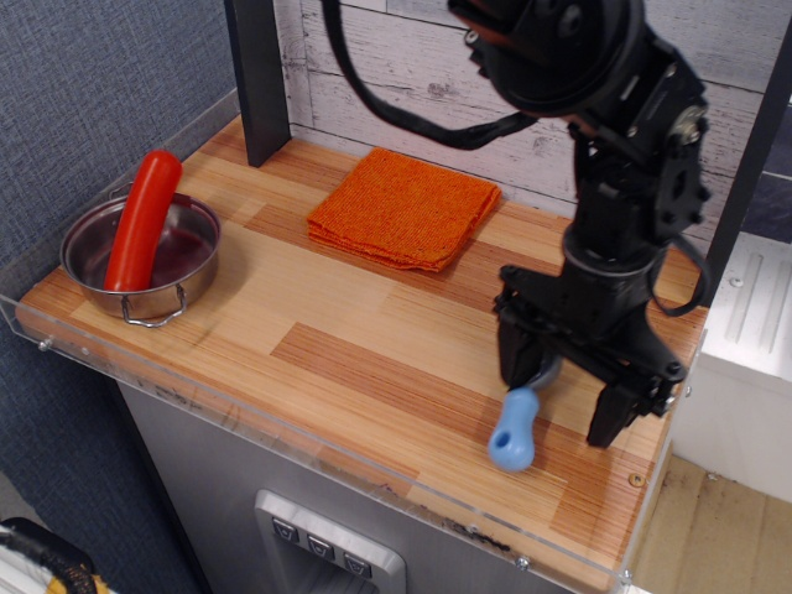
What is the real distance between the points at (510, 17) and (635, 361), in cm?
19.6
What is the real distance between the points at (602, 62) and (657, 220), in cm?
10.3
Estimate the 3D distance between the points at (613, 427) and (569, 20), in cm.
22.1
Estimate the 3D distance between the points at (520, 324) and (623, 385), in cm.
6.0
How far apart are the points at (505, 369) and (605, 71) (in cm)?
21.9
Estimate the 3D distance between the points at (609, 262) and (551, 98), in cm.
11.6
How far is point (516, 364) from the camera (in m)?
0.40
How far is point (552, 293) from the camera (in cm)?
37.3
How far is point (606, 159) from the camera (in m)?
0.33
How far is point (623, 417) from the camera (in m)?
0.36
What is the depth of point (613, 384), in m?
0.35
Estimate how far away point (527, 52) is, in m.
0.20
